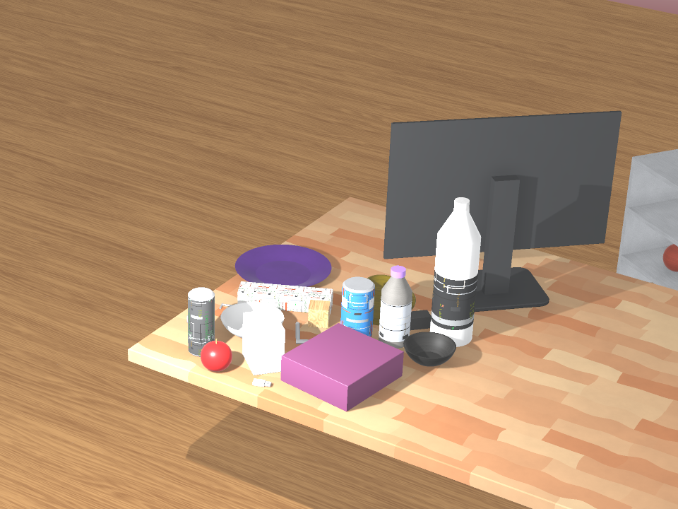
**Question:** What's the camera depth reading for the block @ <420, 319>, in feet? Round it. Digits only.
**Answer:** 11

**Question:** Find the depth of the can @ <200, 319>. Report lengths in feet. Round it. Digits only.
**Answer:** 10

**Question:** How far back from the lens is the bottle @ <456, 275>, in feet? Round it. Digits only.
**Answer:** 10

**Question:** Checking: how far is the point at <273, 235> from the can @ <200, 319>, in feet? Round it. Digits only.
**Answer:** 7

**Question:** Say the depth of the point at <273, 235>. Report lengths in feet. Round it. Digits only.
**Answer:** 17

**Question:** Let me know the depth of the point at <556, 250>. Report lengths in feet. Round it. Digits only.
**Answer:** 17

